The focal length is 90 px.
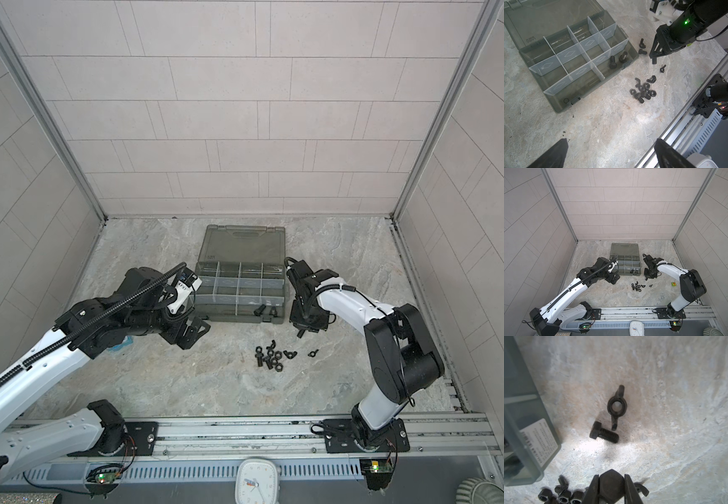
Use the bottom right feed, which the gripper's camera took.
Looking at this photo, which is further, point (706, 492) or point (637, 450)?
point (706, 492)

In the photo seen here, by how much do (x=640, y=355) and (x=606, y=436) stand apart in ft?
0.263

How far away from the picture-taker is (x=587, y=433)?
4.56 inches

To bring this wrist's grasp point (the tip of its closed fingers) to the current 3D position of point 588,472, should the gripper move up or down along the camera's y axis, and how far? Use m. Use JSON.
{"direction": "down", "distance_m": 0.020}

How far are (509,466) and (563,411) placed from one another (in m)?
0.070

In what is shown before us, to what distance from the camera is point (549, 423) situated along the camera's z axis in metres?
0.106

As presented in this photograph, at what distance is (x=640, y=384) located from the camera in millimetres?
96

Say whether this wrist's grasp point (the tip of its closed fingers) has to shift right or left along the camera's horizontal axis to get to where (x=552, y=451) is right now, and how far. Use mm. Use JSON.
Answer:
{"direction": "left", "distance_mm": 68}

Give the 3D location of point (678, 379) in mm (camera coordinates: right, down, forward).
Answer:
(59, -36, 93)

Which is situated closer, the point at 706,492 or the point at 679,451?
the point at 679,451

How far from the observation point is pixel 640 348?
8.6cm

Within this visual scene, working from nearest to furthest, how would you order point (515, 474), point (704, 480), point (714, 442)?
point (515, 474) < point (714, 442) < point (704, 480)

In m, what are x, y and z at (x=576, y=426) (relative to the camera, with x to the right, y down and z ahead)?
(-0.049, 0.007, 0.113)

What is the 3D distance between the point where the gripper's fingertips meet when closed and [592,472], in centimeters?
5.9

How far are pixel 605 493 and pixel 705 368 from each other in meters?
0.135

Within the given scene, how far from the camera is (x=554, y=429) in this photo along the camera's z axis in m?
0.114

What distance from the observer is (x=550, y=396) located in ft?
0.334

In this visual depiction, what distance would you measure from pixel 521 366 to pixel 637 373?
0.109 meters

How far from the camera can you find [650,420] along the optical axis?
108 mm

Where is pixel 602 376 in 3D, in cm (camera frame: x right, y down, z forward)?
(-1.3, -3.9, 9.4)

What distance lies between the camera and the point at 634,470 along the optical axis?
0.133 m

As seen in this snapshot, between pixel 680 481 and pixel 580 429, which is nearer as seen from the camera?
pixel 580 429

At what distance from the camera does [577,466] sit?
13.4cm

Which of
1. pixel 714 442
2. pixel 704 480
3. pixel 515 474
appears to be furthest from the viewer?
pixel 704 480

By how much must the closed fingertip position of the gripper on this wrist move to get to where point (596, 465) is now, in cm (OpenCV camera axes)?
(-2.6, 0.6, 4.0)

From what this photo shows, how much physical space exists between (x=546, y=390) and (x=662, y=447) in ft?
0.482
